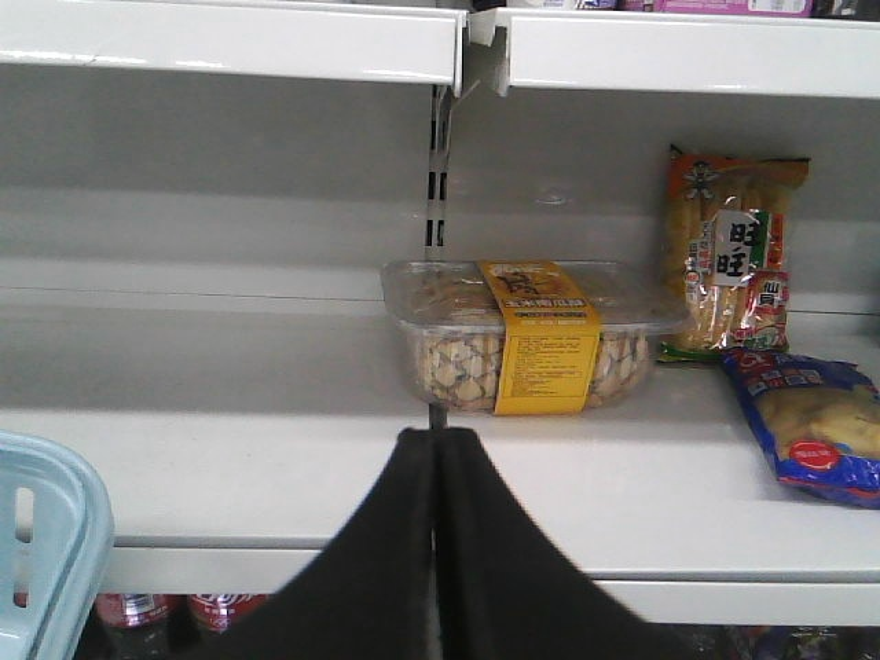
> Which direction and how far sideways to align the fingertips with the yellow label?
8.7 cm to the right.
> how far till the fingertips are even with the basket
17.5 cm.
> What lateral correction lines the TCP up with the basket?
17.4 cm to the left.
